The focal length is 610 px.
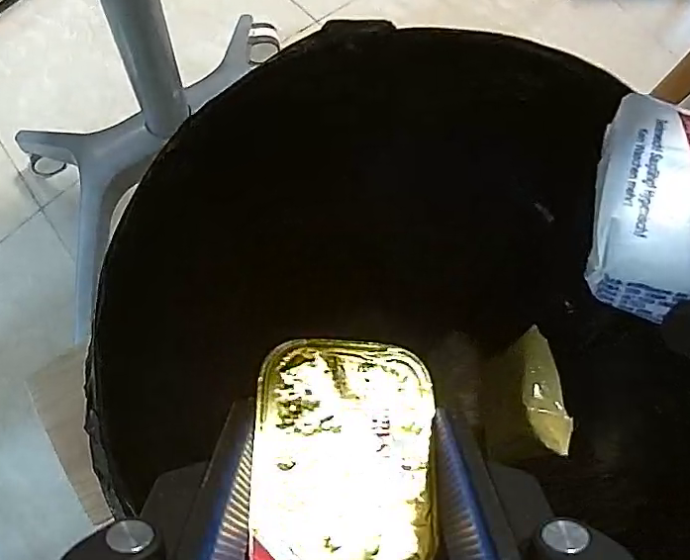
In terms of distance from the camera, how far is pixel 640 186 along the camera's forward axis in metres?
0.113

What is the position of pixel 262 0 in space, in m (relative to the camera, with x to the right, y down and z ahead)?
(-0.154, -0.526, 1.057)

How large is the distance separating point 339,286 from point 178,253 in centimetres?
10.4

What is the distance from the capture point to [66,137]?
0.765m

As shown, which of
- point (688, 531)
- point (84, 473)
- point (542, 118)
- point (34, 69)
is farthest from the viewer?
point (34, 69)

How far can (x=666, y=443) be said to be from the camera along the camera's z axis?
0.218m

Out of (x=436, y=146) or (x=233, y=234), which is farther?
(x=436, y=146)

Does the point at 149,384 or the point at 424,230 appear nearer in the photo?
the point at 149,384

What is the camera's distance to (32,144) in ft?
2.633

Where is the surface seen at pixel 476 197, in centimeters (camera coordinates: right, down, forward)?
(6.0, -3.7, 27.1)

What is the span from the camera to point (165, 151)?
0.594ft

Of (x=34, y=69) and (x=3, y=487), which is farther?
(x=34, y=69)

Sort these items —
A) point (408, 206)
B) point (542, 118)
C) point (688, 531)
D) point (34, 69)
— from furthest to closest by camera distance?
point (34, 69) → point (408, 206) → point (542, 118) → point (688, 531)

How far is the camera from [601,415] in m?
0.263

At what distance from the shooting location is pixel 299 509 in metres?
0.103

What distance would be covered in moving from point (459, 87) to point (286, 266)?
10.4 centimetres

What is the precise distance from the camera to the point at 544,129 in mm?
235

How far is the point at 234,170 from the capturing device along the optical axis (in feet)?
0.689

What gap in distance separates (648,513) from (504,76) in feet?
0.593

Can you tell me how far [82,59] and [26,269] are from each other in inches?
15.86

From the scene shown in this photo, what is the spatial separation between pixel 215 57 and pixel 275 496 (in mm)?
1015

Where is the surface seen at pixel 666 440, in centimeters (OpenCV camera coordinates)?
(13.2, 6.6, 21.9)
